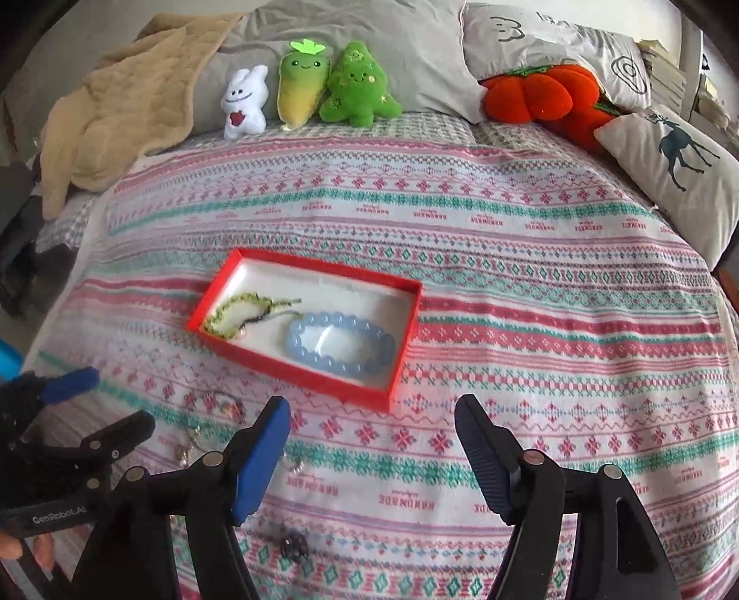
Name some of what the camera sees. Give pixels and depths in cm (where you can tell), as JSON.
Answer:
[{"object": "box", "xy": [301, 371], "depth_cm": 19.7}, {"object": "orange pumpkin cushion", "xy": [539, 97], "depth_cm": 46.8}, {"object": "deer pillow", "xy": [682, 156]}, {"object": "dark trinket", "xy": [294, 545], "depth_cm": 14.8}, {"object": "beige blanket", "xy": [125, 109]}]

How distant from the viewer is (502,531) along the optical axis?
151 mm

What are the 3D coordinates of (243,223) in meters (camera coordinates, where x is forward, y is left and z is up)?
(0.360, 0.168, 0.105)

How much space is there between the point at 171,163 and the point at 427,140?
1.633 ft

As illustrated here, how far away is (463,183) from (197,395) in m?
0.40

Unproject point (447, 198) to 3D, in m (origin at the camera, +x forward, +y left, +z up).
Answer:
(0.357, -0.100, 0.133)

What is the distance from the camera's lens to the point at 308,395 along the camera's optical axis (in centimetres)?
23.6

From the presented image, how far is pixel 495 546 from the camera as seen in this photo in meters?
0.14

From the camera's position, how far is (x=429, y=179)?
0.37 m

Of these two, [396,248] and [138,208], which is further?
[138,208]

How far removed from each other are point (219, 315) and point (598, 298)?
397 mm

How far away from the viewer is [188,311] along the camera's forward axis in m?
0.29

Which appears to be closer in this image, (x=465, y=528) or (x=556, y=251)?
(x=465, y=528)

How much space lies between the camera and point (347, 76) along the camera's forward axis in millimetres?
470

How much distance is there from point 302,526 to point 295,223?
1.074 feet

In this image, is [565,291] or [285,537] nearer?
[285,537]

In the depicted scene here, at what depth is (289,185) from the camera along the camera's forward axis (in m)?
0.39

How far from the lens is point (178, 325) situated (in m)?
0.28
